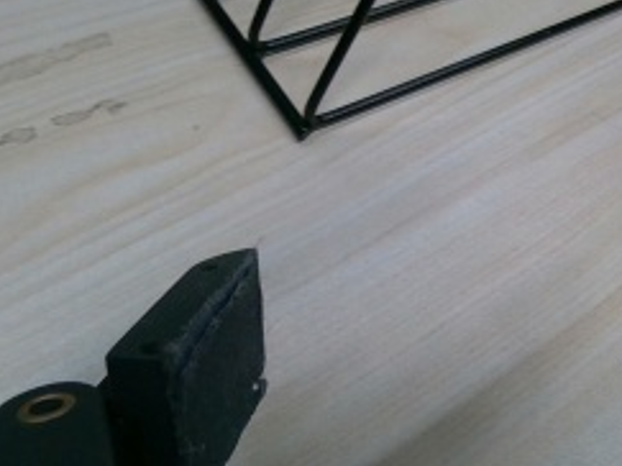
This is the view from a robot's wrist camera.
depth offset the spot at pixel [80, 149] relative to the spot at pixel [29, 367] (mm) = 30
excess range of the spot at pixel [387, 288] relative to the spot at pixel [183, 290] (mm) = 56
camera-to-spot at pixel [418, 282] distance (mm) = 142
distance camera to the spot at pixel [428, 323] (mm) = 136
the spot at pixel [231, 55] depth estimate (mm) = 181
